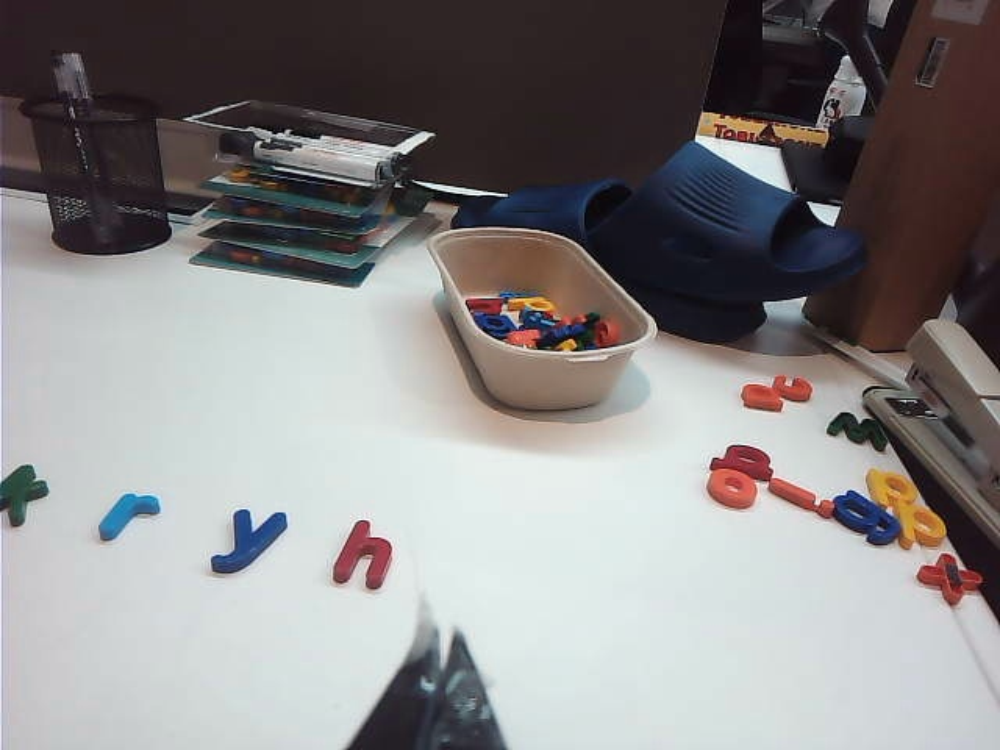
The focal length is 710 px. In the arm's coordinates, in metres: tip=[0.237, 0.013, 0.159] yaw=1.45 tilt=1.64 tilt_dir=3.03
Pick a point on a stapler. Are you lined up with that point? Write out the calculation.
Stapler: pixel (952, 399)
Going straight down, the gripper lands: below the image
Gap right in the image ≈ 0.261 m
Gap up in the image ≈ 0.282 m
Image right, in the arm's axes = (cos(yaw), sin(yaw)) = (cos(1.45), sin(1.45)) = (0.121, 0.993)
Image up, in the arm's axes = (-sin(yaw), cos(yaw)) = (-0.993, 0.121)
Move = gap right · image right + gap up · image up = 0.261 · (0.121, 0.993) + 0.282 · (-0.993, 0.121) = (-0.248, 0.293) m
Target = tip + move = (0.237, 0.013) + (-0.248, 0.293) = (-0.011, 0.306) m
Distance to move = √((-0.248)² + 0.293²) = 0.384 m
Lined up (within 0.02 m)? 0.384 ≥ 0.02, so no
